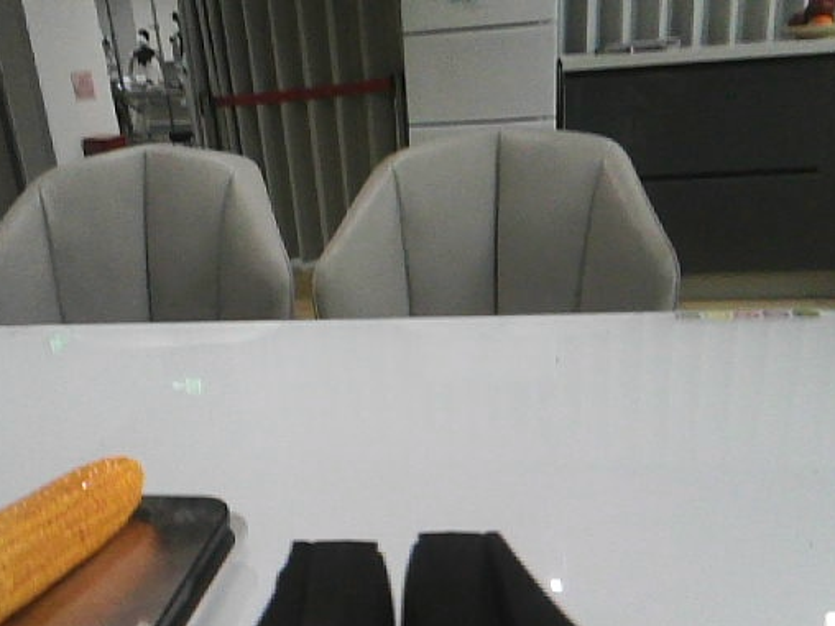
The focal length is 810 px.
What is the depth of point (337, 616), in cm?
9.7
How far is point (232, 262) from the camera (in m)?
1.177
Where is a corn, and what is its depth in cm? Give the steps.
Pixel: (5, 559)
Edge pixels: (6, 507), (55, 581)
Apparent size = √((55 - 6)² + (581 - 507)²) = 89 px
True size ≈ 4.4 cm
Distance from the camera = focal length × true size / apparent size = 810 × 4.4 / 89 = 40.0 cm
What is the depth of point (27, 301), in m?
1.213
